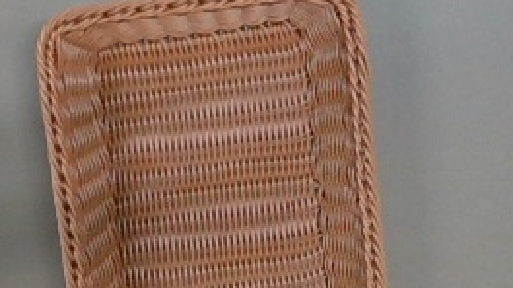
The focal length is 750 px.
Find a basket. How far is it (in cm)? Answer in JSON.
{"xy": [208, 113], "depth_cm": 62.1}
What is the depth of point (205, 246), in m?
0.634
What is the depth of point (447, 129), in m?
0.624
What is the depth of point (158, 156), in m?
0.625
